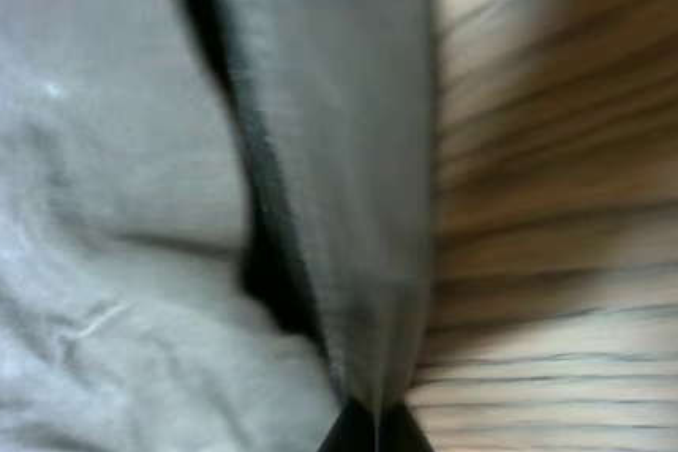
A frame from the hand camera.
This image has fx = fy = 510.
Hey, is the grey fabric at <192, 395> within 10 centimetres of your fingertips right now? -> Yes.
